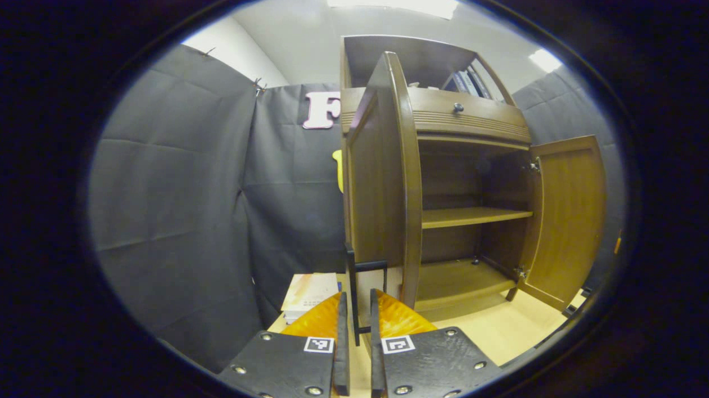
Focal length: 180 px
[request] Which is more close to camera, the point at x=275, y=200 or the point at x=427, y=113?
[reply] The point at x=427, y=113
[request] Which is more close to camera, the point at x=307, y=92 or the point at x=242, y=229?
[reply] The point at x=242, y=229
[request] Which is more close to camera, the point at x=296, y=222 or the point at x=212, y=192?
[reply] The point at x=212, y=192
[request] what is distance of the point at x=320, y=218 to the camera
[reply] About 100.8 cm
